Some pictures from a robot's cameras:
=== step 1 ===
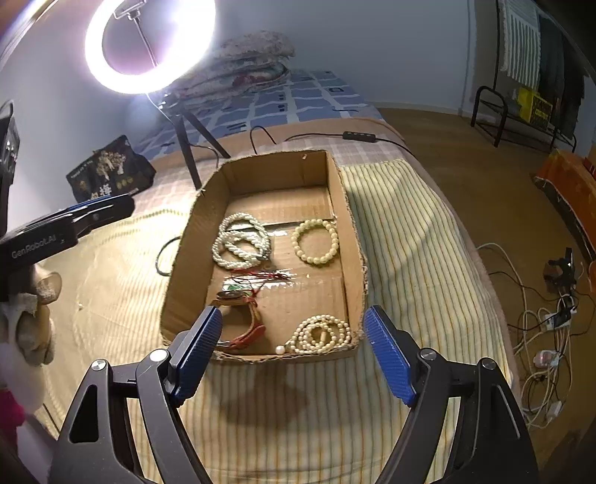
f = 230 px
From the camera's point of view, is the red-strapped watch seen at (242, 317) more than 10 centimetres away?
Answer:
Yes
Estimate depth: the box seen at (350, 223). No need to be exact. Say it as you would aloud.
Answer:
Twenty-one centimetres
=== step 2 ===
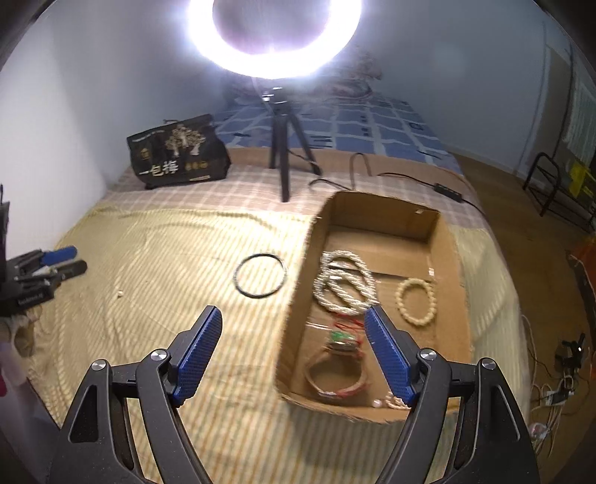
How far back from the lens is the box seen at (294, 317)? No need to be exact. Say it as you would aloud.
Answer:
Twenty-one centimetres
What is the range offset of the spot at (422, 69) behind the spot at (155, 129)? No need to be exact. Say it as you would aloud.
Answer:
Sixty centimetres
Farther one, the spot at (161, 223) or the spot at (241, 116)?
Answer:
The spot at (241, 116)
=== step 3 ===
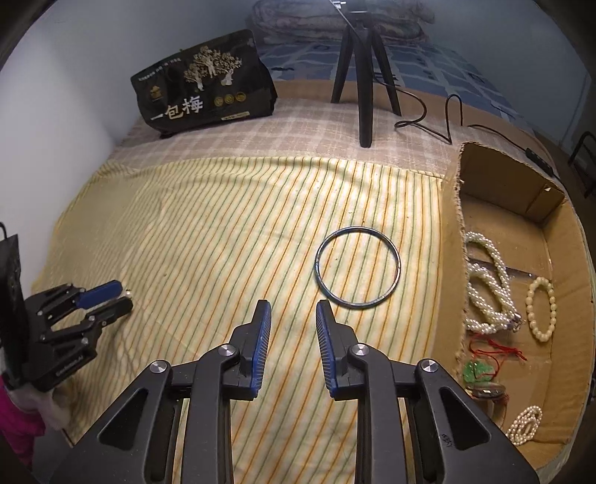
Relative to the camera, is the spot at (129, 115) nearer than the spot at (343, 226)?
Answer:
No
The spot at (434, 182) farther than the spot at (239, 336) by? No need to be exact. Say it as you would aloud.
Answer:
Twelve centimetres
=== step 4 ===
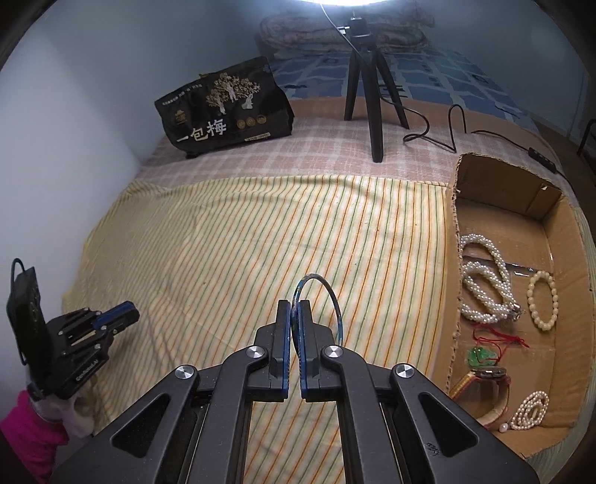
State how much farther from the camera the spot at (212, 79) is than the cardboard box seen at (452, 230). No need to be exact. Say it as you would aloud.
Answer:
Thirteen centimetres
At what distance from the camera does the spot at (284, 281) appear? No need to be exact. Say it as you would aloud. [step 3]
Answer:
Eighteen centimetres
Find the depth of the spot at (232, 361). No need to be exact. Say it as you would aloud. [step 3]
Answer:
Seven centimetres
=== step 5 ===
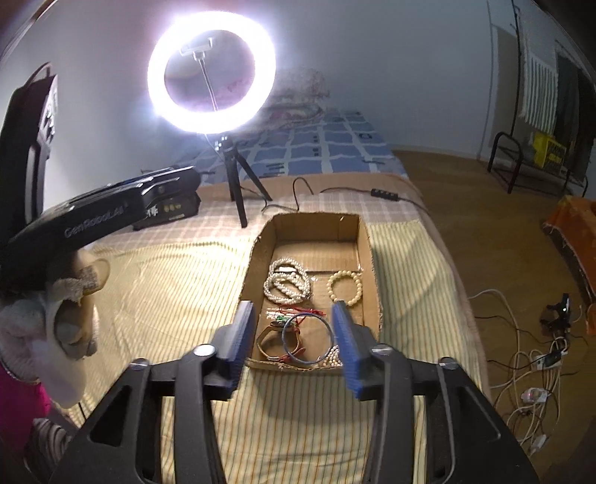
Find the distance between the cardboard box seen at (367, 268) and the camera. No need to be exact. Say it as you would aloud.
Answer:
Thirty-three centimetres
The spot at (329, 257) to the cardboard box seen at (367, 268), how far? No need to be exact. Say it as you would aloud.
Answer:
Nine centimetres
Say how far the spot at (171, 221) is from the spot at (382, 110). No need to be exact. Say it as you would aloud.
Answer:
One hundred fifty-eight centimetres
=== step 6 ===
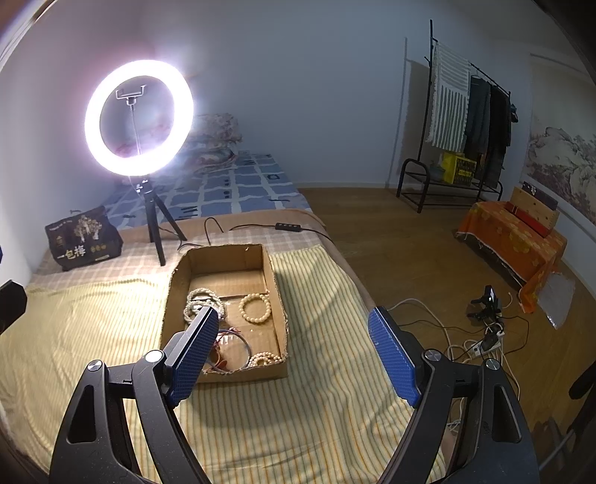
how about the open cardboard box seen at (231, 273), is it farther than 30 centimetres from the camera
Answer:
Yes
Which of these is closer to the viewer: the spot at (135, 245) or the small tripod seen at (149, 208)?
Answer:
The small tripod seen at (149, 208)
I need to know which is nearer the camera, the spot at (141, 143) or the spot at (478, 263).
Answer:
The spot at (141, 143)
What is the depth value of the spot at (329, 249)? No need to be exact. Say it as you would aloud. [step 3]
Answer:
Nineteen centimetres
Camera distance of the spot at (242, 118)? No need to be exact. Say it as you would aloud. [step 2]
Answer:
Eighty-four centimetres
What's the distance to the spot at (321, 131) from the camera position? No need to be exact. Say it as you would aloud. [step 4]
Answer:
Thirty-four centimetres
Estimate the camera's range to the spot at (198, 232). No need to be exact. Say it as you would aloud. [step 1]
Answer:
Twenty-six centimetres
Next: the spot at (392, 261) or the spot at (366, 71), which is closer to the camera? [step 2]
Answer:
The spot at (392, 261)
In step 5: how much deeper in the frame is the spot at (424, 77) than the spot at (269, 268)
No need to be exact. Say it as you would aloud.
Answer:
Seventy-one centimetres
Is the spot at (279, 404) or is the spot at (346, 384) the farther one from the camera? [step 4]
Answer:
The spot at (279, 404)
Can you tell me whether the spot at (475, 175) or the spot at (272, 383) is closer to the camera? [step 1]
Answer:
The spot at (272, 383)
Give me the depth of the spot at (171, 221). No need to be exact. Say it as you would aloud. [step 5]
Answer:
Fifty-six centimetres
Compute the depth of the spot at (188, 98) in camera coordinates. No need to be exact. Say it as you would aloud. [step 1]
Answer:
Eighty-nine centimetres
